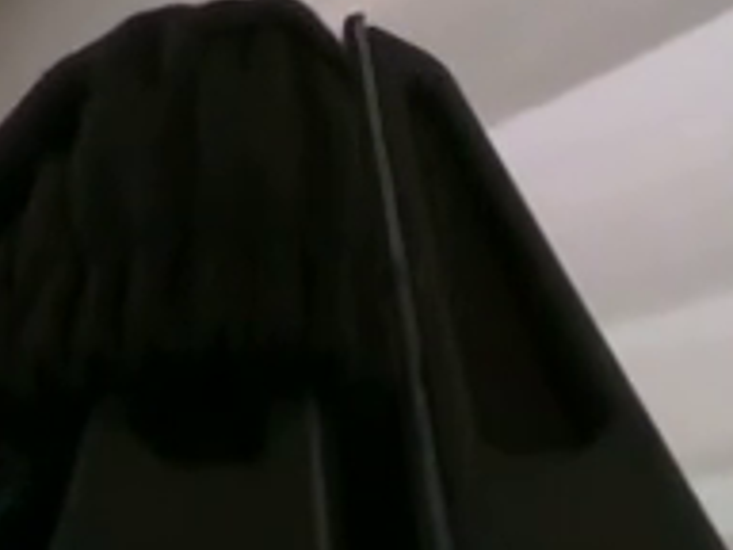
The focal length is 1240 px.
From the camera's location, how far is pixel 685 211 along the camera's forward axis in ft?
2.34

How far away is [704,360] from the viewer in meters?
0.85

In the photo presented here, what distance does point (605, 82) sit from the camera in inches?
25.18

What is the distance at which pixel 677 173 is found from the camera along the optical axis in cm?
68.5

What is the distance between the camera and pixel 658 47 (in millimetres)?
608

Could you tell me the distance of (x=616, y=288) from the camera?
2.646 ft

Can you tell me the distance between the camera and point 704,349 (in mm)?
834
